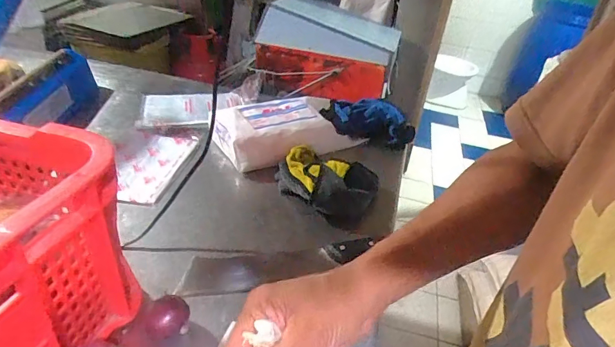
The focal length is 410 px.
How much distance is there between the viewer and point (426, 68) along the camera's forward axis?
1.832 metres

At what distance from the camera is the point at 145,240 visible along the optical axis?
1.767 feet

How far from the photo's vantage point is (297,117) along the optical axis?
0.728 m

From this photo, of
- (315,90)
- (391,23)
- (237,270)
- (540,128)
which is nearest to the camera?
(540,128)

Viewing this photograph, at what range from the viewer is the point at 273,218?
23.50 inches

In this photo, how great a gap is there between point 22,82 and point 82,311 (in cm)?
51.9

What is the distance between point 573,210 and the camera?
0.264 meters

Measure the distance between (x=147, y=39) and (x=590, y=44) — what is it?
1950mm

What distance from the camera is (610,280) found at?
203mm

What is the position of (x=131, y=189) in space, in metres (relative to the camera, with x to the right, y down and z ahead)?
(-0.263, 0.025, 0.622)

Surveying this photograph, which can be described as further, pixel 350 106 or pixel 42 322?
pixel 350 106

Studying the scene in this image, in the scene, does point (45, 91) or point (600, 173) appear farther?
point (45, 91)

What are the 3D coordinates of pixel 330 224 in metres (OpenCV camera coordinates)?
(0.035, 0.076, 0.594)

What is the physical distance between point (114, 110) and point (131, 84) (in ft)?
0.458

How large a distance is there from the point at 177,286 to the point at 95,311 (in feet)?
0.293

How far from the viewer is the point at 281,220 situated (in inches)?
23.47

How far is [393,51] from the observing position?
1.465 metres

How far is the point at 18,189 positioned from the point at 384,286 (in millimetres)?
373

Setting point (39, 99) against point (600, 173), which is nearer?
point (600, 173)

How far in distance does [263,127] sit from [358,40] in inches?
33.86

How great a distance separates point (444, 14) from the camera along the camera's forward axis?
1.691 meters

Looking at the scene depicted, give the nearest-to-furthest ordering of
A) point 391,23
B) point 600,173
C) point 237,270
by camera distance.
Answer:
1. point 600,173
2. point 237,270
3. point 391,23

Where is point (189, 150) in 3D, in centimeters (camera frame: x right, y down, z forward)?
(-20.4, -3.9, 71.8)
